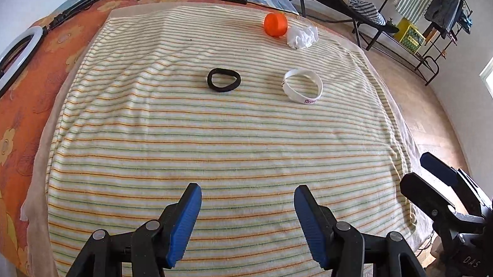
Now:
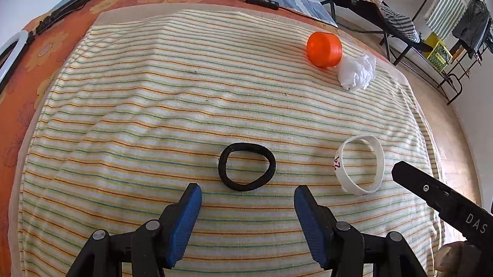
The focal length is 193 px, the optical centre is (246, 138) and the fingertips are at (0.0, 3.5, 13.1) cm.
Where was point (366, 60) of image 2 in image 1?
[309, 29]
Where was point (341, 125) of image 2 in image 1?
[287, 66]
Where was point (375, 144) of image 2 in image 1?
[315, 77]
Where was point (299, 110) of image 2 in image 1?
[256, 57]
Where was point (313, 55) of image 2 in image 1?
[268, 29]
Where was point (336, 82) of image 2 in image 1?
[286, 45]
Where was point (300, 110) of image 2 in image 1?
[257, 57]
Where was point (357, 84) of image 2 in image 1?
[299, 43]
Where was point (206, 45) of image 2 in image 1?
[195, 26]
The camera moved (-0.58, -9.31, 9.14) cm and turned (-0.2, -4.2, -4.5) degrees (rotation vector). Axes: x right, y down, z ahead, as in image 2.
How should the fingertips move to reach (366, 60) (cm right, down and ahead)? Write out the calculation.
Match in image 1: (309, 29)
Lens distortion: too large to triangulate
Depth ≈ 21.2 cm
Right of the camera ≈ 16.5 cm
Down from the camera ≈ -10.9 cm
Offset = (right, down, depth) − fingertips = (16.5, -10.9, 21.2) − (0.0, 3.5, 13.1) = (16.5, -14.4, 8.1) cm
Would the fingertips close on that exact spot? no
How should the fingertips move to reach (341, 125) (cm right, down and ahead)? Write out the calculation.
Match in image 1: (287, 66)
Lens distortion: too large to triangulate
Depth ≈ 18.4 cm
Right of the camera ≈ 9.9 cm
Down from the camera ≈ -1.4 cm
Offset = (right, down, depth) − fingertips = (9.9, -1.4, 18.4) − (0.0, 3.5, 13.1) = (9.9, -4.9, 5.3) cm
Would the fingertips close on that exact spot? no
